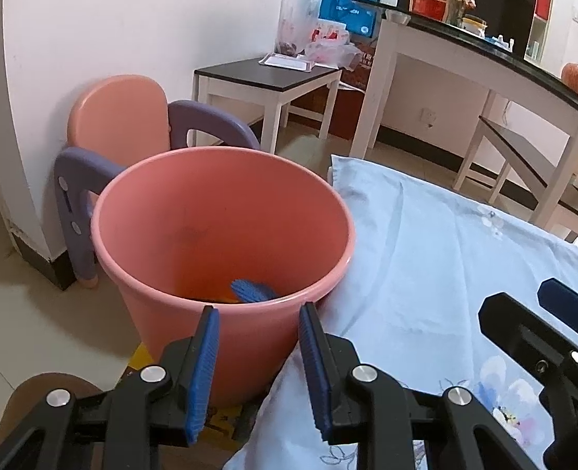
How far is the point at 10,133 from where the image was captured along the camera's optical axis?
17.16 inches

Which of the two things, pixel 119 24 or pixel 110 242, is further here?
pixel 119 24

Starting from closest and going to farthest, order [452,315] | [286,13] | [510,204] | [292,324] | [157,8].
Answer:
[292,324] → [452,315] → [157,8] → [286,13] → [510,204]

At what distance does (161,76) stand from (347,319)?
2.839ft

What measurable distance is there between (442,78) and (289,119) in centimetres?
99.5

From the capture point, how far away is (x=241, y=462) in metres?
0.157

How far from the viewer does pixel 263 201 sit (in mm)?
366

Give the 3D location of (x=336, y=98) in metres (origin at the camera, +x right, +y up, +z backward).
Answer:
(0.288, 0.786, -1.736)

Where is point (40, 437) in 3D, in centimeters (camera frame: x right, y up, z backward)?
(-5.7, -4.9, -4.7)

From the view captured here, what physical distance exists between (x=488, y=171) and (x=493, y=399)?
6.613 ft

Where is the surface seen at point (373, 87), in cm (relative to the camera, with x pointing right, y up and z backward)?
(22.1, 37.2, -74.2)

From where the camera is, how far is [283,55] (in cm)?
142.3

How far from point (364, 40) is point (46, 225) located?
1783 mm

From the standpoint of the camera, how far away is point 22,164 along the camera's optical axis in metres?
0.477

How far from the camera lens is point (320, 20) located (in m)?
1.511

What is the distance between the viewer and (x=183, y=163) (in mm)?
330

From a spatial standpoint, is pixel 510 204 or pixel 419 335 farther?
pixel 510 204

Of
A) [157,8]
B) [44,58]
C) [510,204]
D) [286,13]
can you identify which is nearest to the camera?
[44,58]

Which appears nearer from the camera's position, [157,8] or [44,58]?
[44,58]

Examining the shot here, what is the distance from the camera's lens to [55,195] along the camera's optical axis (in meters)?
0.537

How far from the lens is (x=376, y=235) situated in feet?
1.061

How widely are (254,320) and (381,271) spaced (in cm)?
14.1

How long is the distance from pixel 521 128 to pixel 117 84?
6.769 ft
